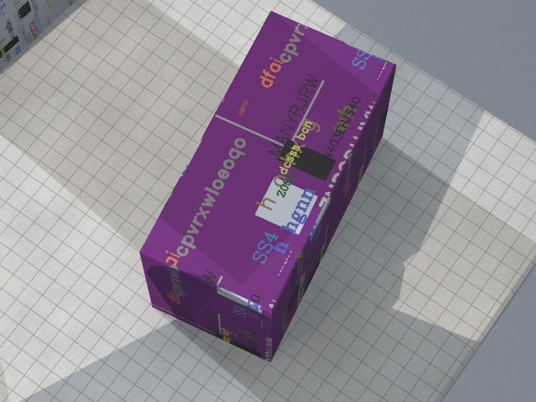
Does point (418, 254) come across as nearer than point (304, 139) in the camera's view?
No

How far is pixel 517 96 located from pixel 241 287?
117.5 cm

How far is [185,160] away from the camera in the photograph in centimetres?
68.5

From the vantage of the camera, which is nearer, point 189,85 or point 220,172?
point 220,172

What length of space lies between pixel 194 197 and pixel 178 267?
31mm

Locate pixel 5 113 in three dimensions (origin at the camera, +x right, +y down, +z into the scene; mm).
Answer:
(-125, -42, 694)

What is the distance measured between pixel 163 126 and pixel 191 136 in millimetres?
14

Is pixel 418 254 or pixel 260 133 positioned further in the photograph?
pixel 418 254

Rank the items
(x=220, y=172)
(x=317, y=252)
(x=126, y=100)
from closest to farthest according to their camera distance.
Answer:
(x=220, y=172)
(x=317, y=252)
(x=126, y=100)

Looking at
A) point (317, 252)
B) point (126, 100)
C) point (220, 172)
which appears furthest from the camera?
point (126, 100)

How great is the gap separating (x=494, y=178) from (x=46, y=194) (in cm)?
21.0

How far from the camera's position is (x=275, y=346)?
64.2 cm

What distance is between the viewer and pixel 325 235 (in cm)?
64.0

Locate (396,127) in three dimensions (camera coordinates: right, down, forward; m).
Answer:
(0.061, -0.035, 0.692)

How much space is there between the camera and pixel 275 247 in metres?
0.588

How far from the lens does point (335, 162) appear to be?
60.1 cm

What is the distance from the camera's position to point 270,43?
0.621 m

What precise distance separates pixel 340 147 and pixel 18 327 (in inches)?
6.72

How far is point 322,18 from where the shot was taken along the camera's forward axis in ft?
2.339

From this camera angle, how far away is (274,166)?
601 millimetres

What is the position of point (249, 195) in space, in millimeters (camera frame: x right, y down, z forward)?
(-8, -2, 596)

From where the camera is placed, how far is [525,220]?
0.675 m
